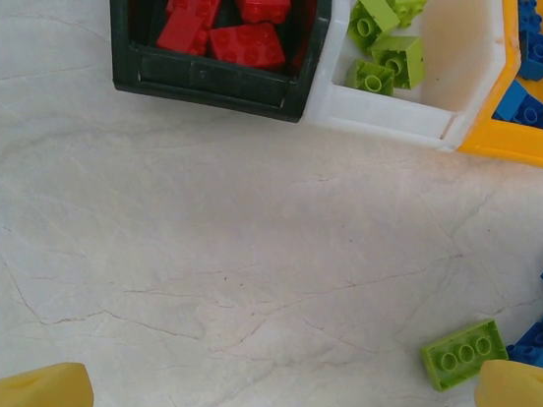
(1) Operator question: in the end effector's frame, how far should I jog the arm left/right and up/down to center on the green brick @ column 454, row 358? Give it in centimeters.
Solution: 12.5 to the right; 12.6 down
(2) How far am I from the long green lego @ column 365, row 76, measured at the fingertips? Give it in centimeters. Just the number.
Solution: 26.0
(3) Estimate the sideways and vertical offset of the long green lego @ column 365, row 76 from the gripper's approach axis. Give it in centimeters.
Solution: 6.4 to the right; 5.4 up
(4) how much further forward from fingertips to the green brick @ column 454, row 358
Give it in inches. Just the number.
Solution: 5.5
